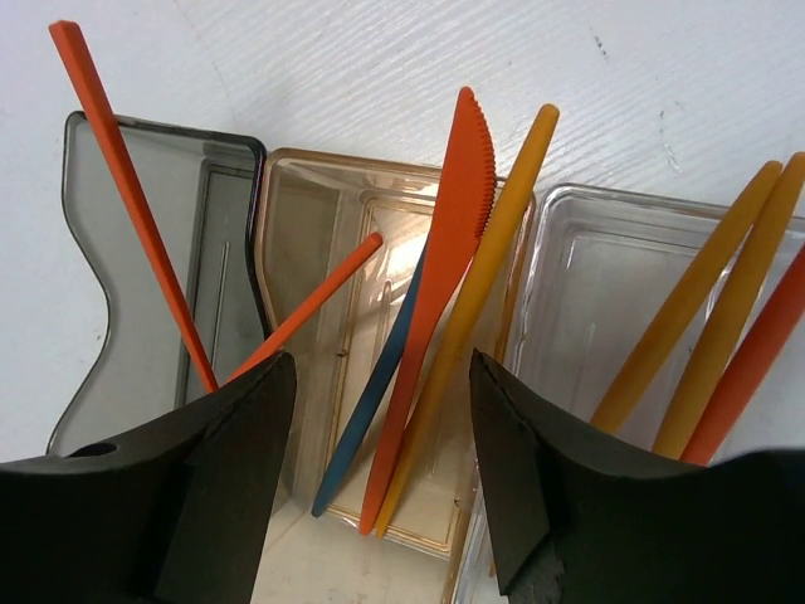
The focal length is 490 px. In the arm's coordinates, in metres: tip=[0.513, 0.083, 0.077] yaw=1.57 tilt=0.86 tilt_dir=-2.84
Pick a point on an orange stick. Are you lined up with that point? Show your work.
Orange stick: pixel (66, 32)
Where the gripper would land, going straight down: (397, 357)
Error right in the picture ≈ -0.087 m
Error up in the picture ≈ 0.097 m
Picture right, in the arm's axes = (cos(yaw), sin(yaw)) = (cos(1.57), sin(1.57)) = (0.001, 1.000)
Picture up, in the arm's axes = (-sin(yaw), cos(yaw)) = (-1.000, 0.001)
Move = error right · picture right + error up · picture up = -0.087 · (0.001, 1.000) + 0.097 · (-1.000, 0.001) = (-0.097, -0.087) m
Target = tip + move = (0.513, 0.083) + (-0.097, -0.087) = (0.416, -0.004) m
Length of the move = √((-0.097)² + (-0.087)²) = 0.130 m
Lined up (within 0.02 m)? 0.130 ≥ 0.02, so no
